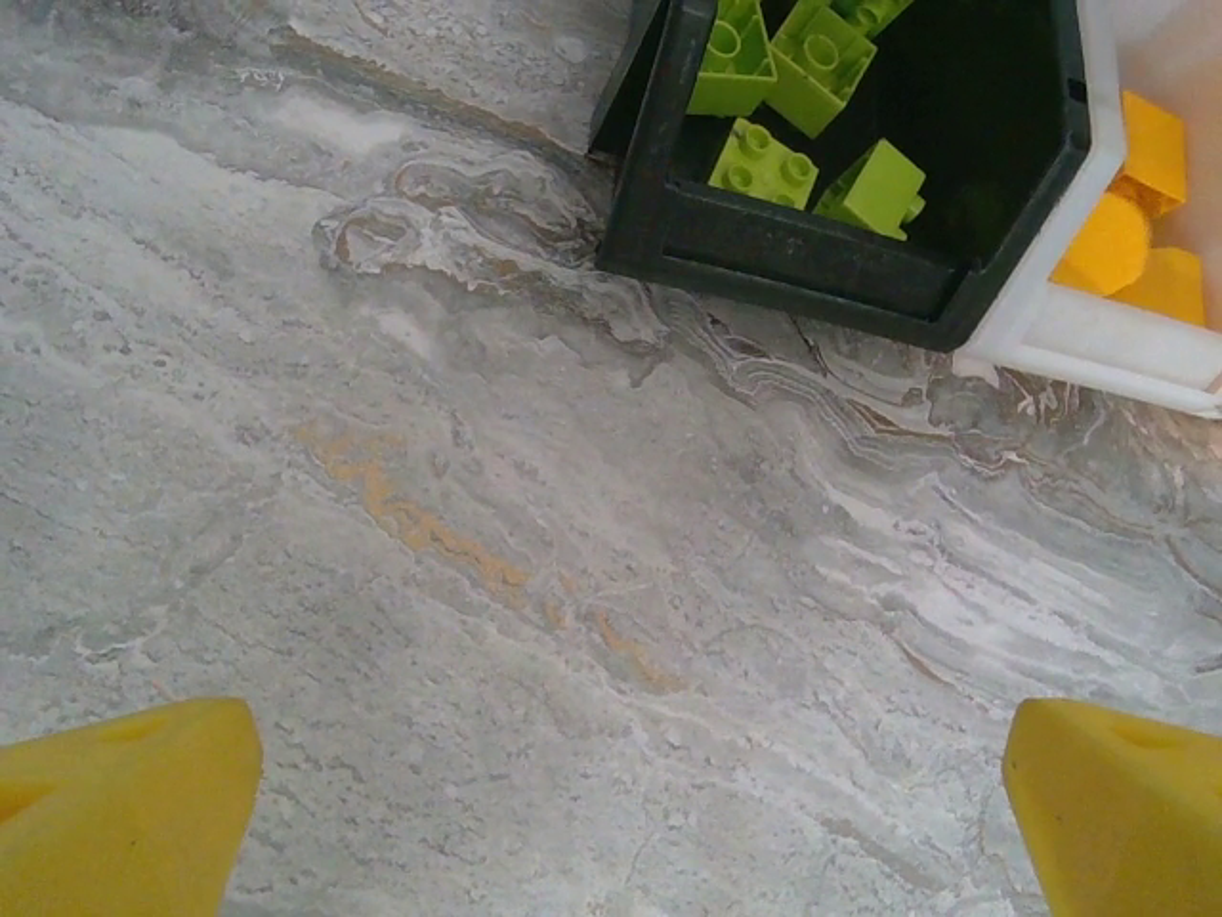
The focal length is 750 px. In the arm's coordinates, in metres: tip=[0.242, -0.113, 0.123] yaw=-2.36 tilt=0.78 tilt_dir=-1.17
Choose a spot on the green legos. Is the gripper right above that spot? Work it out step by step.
Green legos: at (802, 115)
Spot straight below the gripper: (484, 701)
Offset right in the picture ~ 0.097 m
Offset up in the picture ~ 0.190 m
Picture right, in the arm's axes = (cos(yaw), sin(yaw)) = (cos(-2.36), sin(-2.36)) = (-0.710, -0.704)
Picture up, in the arm's axes = (-sin(yaw), cos(yaw)) = (0.704, -0.710)
Move = offset right * picture right + offset up * picture up = 0.097 * (-0.710, -0.704) + 0.190 * (0.704, -0.710) = (0.065, -0.203) m
Goal = tip + move = (0.242, -0.113) + (0.065, -0.203) = (0.307, -0.316) m
Distance to move = sqrt(0.065**2 + (-0.203)**2) = 0.213 m
Lined up (within 0.02 m)? 0.213 >= 0.02, so no
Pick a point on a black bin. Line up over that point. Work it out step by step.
Black bin: at (802, 249)
Spot straight below the gripper: (484, 701)
Offset right in the picture ~ 0.076 m
Offset up in the picture ~ 0.120 m
Picture right, in the arm's axes = (cos(yaw), sin(yaw)) = (cos(-2.36), sin(-2.36)) = (-0.710, -0.704)
Picture up, in the arm's axes = (-sin(yaw), cos(yaw)) = (0.704, -0.710)
Move = offset right * picture right + offset up * picture up = 0.076 * (-0.710, -0.704) + 0.120 * (0.704, -0.710) = (0.031, -0.139) m
Goal = tip + move = (0.242, -0.113) + (0.031, -0.139) = (0.273, -0.252) m
Distance to move = sqrt(0.031**2 + (-0.139)**2) = 0.142 m
Lined up already (within 0.02 m)? 0.142 >= 0.02, so no
